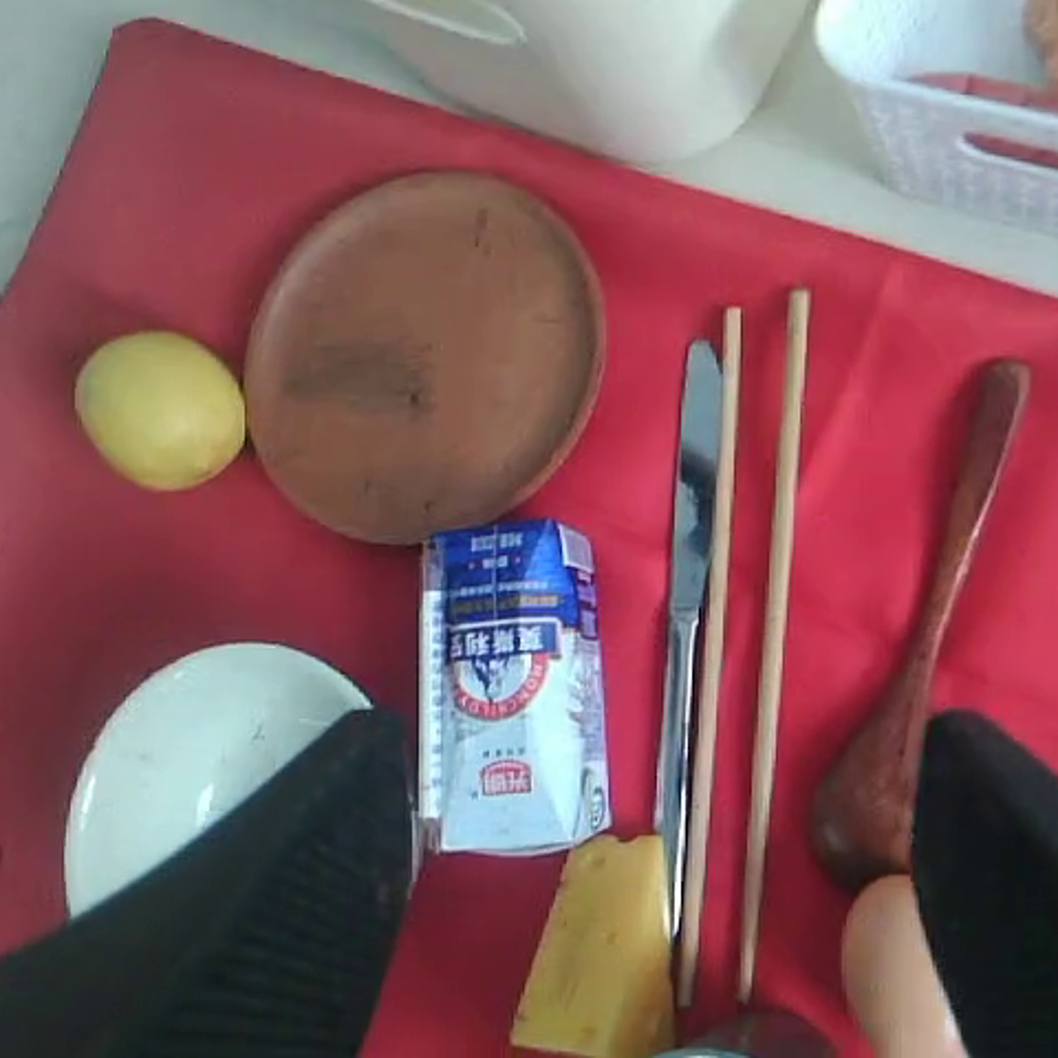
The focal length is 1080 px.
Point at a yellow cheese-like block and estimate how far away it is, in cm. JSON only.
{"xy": [598, 1001], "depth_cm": 31.9}
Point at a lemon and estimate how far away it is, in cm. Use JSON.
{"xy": [162, 408], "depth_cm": 40.1}
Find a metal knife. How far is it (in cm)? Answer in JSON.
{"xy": [699, 439], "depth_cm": 38.6}
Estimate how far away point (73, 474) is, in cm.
45.3
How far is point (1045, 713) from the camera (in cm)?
33.7
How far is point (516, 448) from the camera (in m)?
0.40
